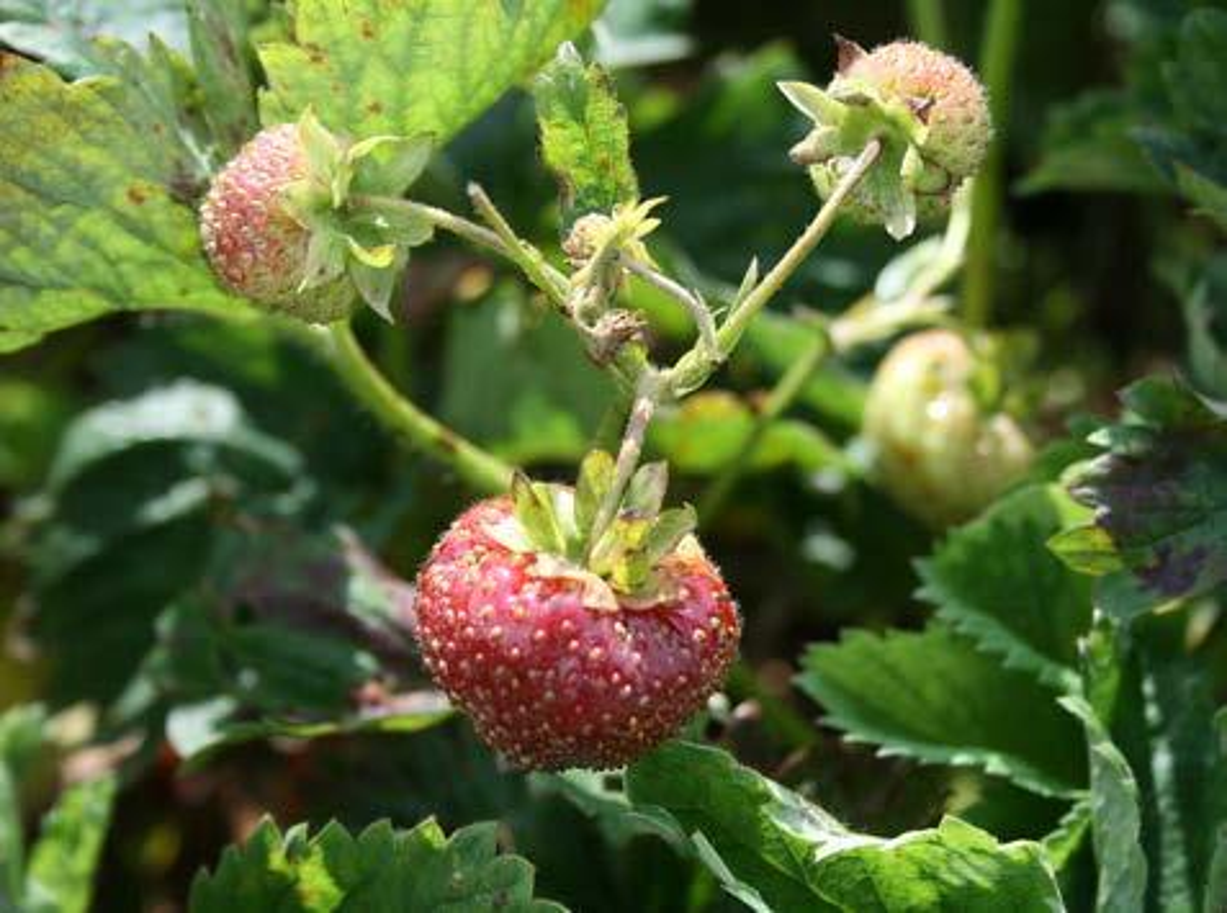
Operator: For this image, determine the depth of the green leaf at x=945, y=705. (Unit: mm) Digits only.
Robot: 330
Operator: the depth at the hairy stem at x=770, y=281? (Unit: mm) Digits only.
Robot: 274
Operator: The spot at x=209, y=369 is how far from the camera? (Unit: mm) Digits only.
Robot: 420
